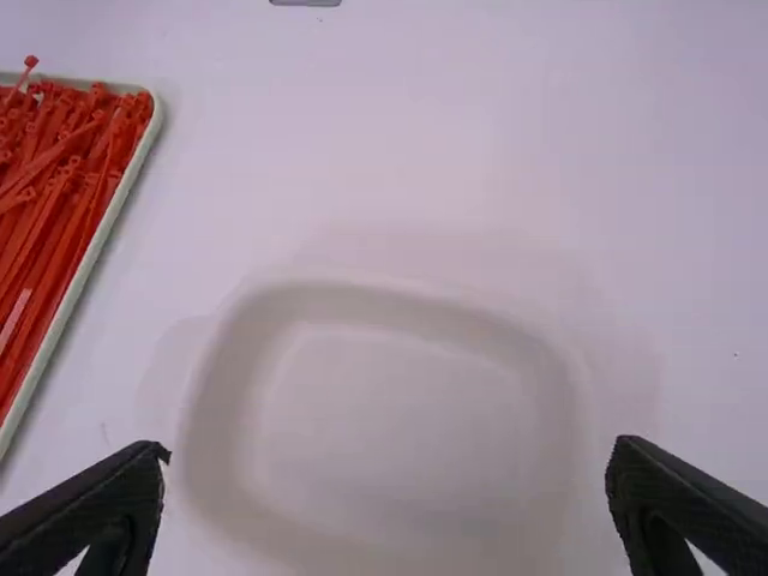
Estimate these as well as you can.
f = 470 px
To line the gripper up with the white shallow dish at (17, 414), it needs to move 222 mm left.
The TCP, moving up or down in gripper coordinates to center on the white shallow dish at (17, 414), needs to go 115 mm down.
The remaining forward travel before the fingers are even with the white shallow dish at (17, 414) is 149 mm.
